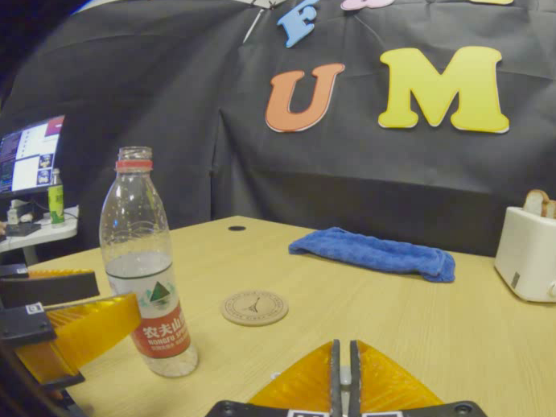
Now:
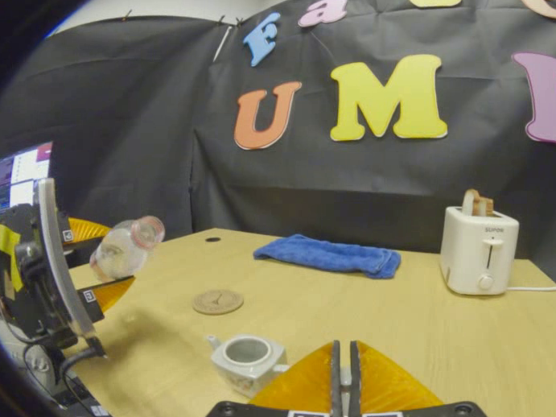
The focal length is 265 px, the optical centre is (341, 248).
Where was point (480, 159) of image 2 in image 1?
[541, 160]
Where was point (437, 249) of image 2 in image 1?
[491, 251]
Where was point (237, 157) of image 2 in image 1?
[268, 139]
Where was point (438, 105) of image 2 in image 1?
[499, 99]
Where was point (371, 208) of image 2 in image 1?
[421, 202]
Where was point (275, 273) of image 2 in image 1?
[318, 271]
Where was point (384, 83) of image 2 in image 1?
[440, 71]
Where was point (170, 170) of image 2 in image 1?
[191, 151]
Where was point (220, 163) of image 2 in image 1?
[247, 146]
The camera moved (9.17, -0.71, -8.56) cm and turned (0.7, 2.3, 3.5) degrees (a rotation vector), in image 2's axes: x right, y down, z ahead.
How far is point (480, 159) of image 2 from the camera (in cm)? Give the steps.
In image 1: (541, 160)
Lens distortion: too large to triangulate
Estimated depth ≈ 59.6 cm
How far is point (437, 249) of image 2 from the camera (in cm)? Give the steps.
In image 1: (491, 251)
Lens distortion: too large to triangulate
Estimated depth ≈ 74.8 cm
